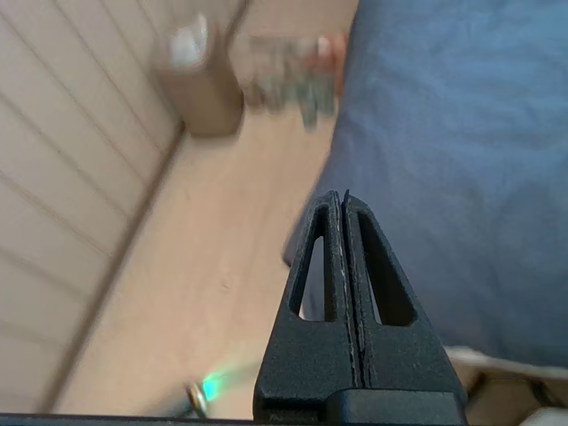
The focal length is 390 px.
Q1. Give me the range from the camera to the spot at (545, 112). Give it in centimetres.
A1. About 38.7 cm

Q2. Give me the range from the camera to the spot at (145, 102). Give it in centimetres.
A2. About 119.3 cm

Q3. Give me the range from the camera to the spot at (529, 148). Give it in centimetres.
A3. About 37.1 cm

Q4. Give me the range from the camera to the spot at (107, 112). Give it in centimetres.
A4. About 105.6 cm

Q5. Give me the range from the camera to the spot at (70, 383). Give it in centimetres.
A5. About 104.6 cm

